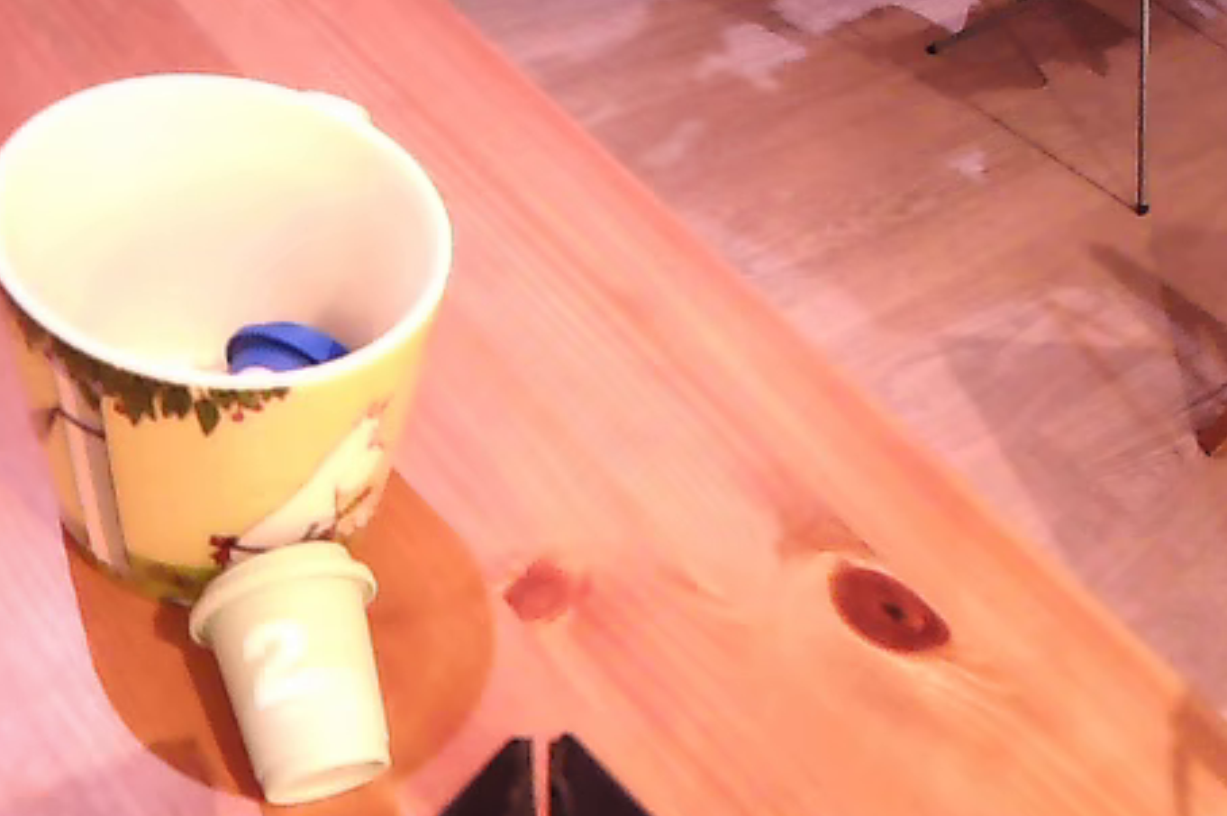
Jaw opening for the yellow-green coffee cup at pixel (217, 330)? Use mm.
Roughly 77mm
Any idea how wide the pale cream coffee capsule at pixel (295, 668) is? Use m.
Roughly 0.028m
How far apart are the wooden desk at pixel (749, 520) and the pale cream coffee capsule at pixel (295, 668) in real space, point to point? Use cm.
Roughly 12.9cm
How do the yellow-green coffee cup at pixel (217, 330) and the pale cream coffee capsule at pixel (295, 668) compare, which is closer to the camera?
The pale cream coffee capsule
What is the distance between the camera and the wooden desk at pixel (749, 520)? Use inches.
Roughly 11.8in
